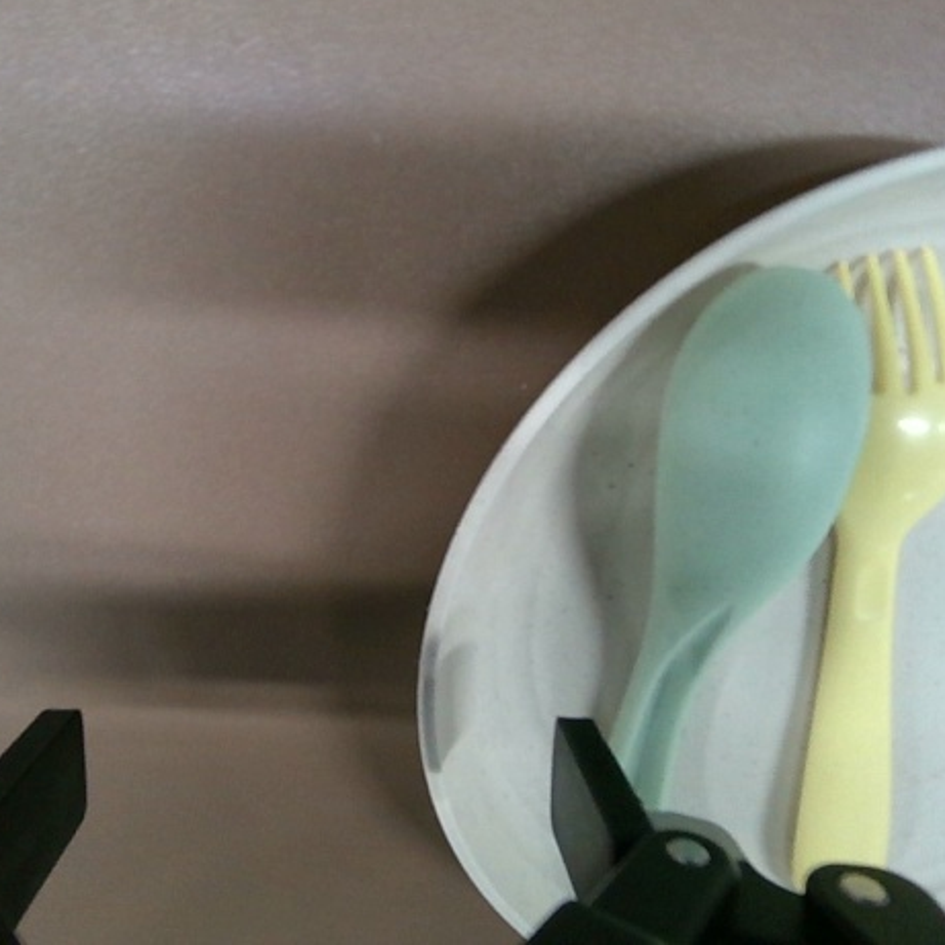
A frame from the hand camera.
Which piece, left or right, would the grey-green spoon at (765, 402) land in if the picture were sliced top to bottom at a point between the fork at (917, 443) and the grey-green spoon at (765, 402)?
left
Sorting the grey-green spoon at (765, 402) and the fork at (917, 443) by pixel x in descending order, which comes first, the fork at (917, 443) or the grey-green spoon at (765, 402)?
the fork
